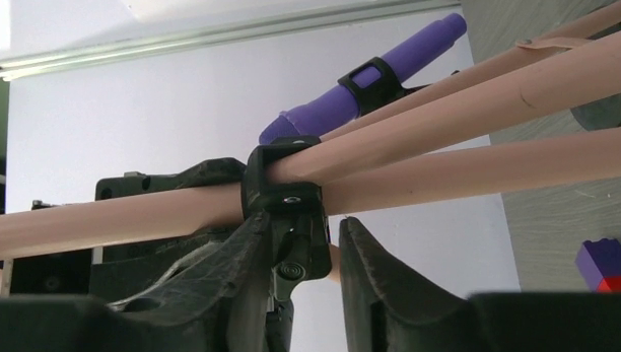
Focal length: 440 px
[request] From where the camera is, is the black clamp at <294, 226> the more distant one compared to pixel <559, 193>?
[reply] No.
[request] need distance pixel <314, 297> to pixel <553, 160>
Report lengths in m.
[reply] Approx. 0.666 meters.
[request] Depth estimate for pixel <55, 120>, please. Report lengths in m.
[reply] Approx. 0.883 meters.
